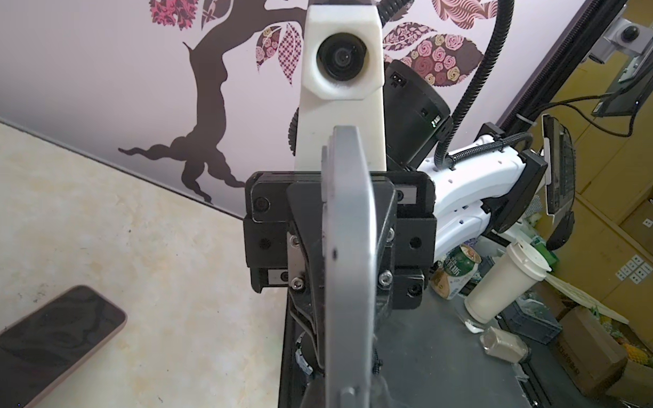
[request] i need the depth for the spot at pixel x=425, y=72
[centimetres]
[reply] Its depth is about 63.7 cm.
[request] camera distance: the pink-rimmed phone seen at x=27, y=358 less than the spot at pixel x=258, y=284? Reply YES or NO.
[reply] NO
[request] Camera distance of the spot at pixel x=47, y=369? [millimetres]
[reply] 355 mm.
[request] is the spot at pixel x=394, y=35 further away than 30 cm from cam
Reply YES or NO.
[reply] YES
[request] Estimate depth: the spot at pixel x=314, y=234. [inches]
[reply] Looks like 5.7 in.
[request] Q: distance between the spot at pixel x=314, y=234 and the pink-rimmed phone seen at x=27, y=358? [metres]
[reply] It's about 0.370 m.
